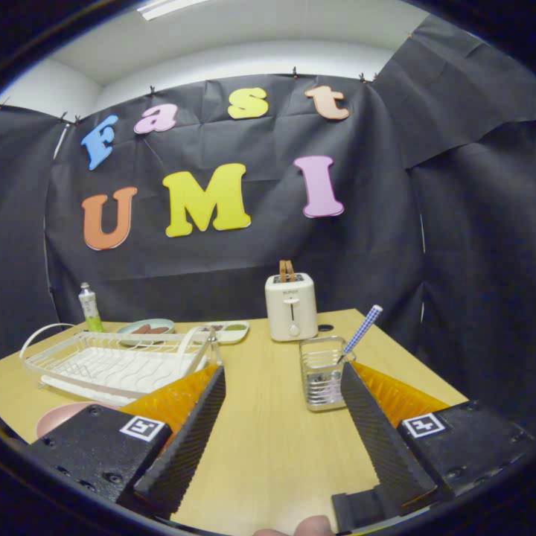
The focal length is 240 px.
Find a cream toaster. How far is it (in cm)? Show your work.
Pixel: (291, 295)
Opposite edges: (266, 309), (315, 304)
Size in the image = √((315 - 266)² + (309 - 304)²) = 49 px
True size ≈ 12.1 cm
Distance = focal length × true size / size in the image = 240 × 12.1 / 49 = 59.3 cm
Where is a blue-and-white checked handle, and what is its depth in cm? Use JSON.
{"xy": [377, 310], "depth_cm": 29.9}
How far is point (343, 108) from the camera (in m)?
0.880
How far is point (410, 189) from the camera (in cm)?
88.5
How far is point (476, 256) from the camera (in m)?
0.599
